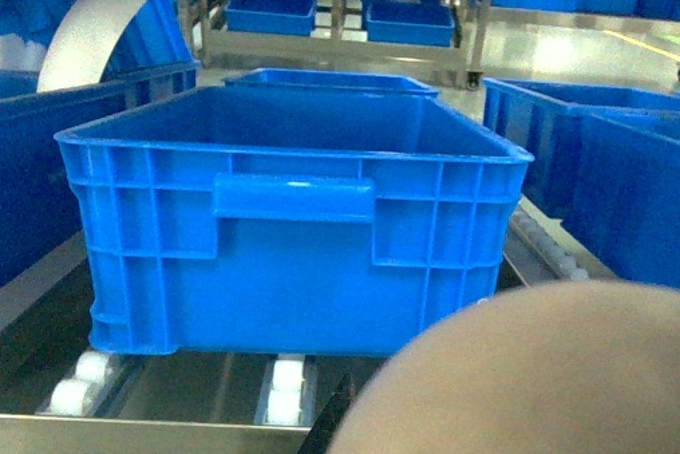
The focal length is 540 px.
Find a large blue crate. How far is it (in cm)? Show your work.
Pixel: (271, 220)
Opposite edges: (83, 219), (506, 222)
Apparent size = √((506 − 83)² + (222 − 219)²) = 423 px
True size ≈ 28.8 cm
Depth = focal length × true size / apparent size = 540 × 28.8 / 423 = 36.8 cm
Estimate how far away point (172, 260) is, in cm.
37.7
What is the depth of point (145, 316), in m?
0.393
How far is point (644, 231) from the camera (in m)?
0.593
